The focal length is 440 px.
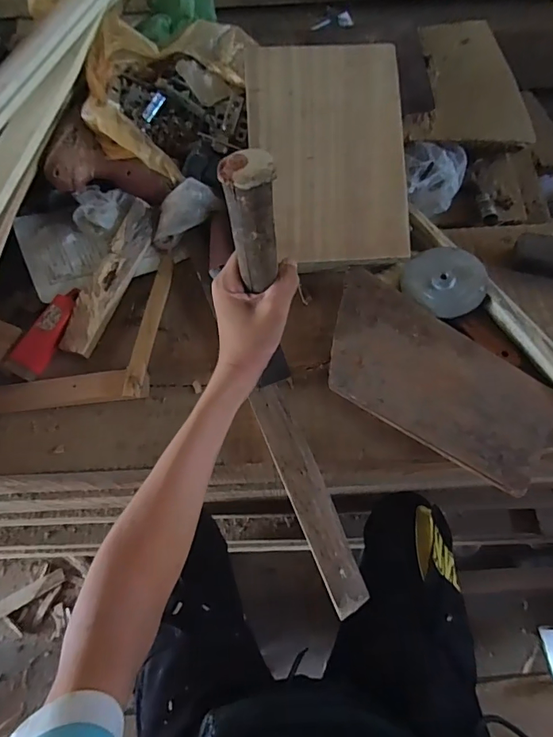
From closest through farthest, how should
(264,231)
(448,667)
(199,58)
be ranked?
1. (264,231)
2. (448,667)
3. (199,58)

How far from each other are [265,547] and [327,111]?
0.676 metres

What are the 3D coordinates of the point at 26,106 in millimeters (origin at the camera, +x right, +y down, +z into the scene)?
(-311, -326, 547)

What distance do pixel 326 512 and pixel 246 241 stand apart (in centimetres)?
26.1

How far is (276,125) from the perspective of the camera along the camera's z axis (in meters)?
0.535

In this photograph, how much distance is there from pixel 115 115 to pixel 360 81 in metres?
0.309

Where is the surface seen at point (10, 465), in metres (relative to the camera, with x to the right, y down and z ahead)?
(-0.283, 0.103, 0.468)

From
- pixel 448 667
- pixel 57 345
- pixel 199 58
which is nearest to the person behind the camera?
pixel 448 667

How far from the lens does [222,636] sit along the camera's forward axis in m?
0.485

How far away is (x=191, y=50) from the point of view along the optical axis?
1.943 ft

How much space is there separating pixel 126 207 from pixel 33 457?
1.062 feet

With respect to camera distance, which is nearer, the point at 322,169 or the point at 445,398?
the point at 445,398

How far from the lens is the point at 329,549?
398 millimetres

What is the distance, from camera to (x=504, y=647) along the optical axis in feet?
2.891

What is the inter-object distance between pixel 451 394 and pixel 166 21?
64.6 cm

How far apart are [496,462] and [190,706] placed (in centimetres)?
37.5

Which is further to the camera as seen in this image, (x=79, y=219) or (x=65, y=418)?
(x=79, y=219)

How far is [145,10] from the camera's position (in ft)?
2.179

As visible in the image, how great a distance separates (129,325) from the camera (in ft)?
1.756

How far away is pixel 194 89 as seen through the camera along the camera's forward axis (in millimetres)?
574

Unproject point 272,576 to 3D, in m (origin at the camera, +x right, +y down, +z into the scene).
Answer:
(-0.010, 0.466, 0.984)

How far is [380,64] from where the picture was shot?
1.806 feet

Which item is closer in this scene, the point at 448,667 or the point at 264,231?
the point at 264,231
